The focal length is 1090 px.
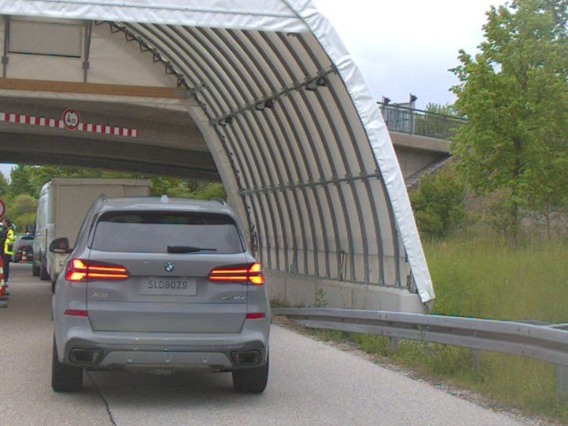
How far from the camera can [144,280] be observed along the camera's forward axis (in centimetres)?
903

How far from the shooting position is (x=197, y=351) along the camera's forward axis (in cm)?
900

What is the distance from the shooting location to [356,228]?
65.4 feet

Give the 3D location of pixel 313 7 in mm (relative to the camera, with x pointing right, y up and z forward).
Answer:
(451, 3017, 16797)

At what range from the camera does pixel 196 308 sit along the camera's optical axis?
29.8ft

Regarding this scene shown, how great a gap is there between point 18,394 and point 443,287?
9.84 m

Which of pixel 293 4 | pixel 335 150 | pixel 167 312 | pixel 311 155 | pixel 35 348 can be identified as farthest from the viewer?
pixel 311 155

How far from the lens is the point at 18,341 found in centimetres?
1385

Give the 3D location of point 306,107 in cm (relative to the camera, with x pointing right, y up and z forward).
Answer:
(41, 187, 2028)

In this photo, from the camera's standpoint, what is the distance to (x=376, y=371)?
11.8 metres

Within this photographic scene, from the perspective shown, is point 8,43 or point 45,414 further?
point 8,43

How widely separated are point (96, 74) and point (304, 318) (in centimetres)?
1037

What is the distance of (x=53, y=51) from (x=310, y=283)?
871 centimetres

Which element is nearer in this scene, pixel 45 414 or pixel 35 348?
pixel 45 414

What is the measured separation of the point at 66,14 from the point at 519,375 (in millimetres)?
8261

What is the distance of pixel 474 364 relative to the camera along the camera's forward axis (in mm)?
12076

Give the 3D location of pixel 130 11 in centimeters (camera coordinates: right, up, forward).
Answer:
(-228, 284, 1600)

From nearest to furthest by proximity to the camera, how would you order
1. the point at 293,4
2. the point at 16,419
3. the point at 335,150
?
the point at 16,419 → the point at 293,4 → the point at 335,150

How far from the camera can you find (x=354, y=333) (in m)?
15.6

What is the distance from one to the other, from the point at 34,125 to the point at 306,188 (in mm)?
18486

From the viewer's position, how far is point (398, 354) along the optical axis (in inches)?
523

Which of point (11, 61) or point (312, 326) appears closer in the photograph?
point (312, 326)

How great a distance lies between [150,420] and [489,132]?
63.6 ft
